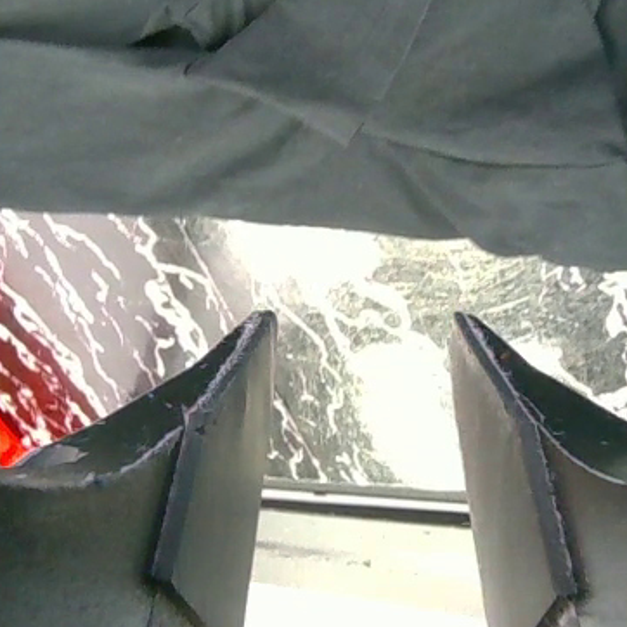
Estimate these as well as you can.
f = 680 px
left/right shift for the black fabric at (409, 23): 20 mm right
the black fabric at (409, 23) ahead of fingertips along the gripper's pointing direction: 172 mm
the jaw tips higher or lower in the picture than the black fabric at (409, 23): lower
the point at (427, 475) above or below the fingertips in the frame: below
